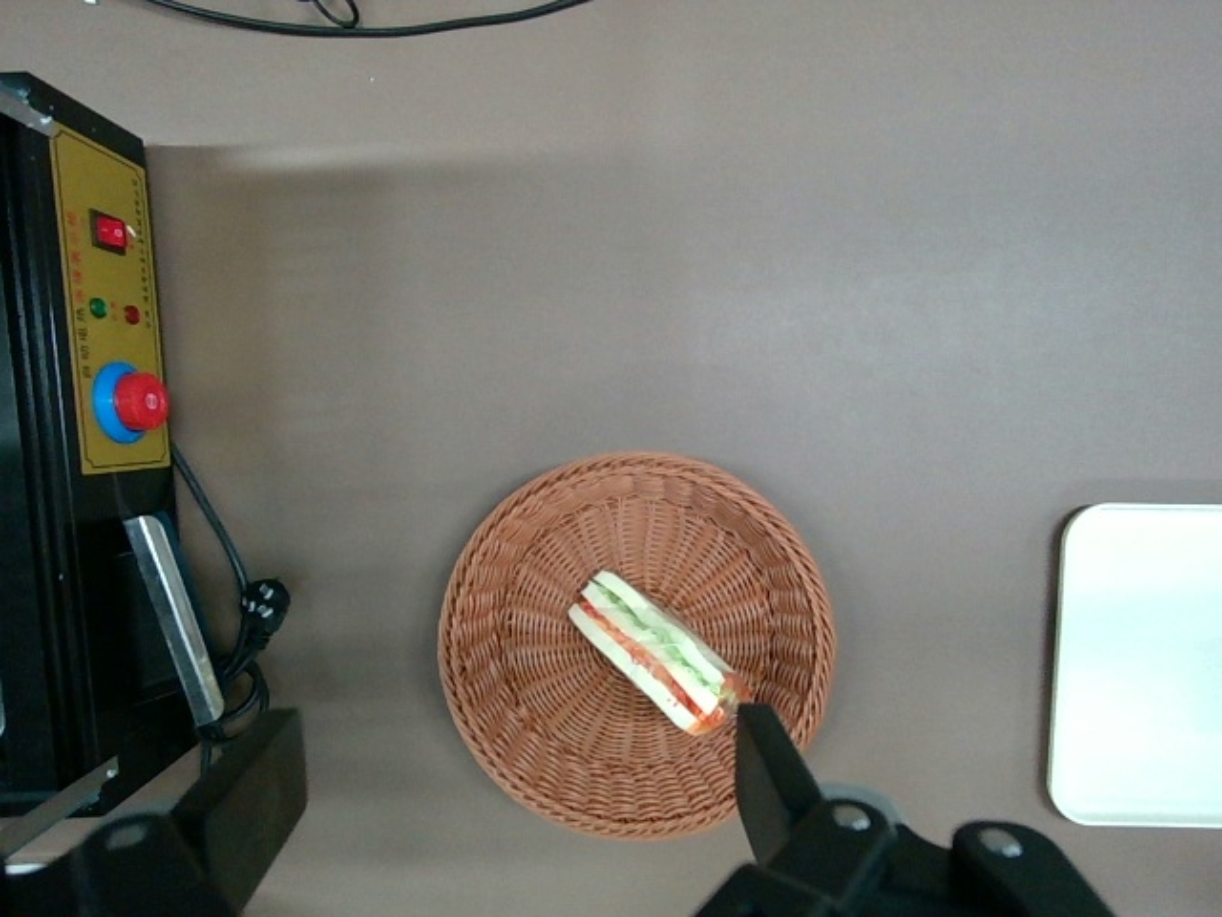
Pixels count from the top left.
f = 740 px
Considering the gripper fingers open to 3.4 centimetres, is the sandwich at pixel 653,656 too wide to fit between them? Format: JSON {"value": true}
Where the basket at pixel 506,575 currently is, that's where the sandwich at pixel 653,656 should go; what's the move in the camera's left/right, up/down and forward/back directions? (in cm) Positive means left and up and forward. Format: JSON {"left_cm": 11.1, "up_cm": 4.4, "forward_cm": 7.6}
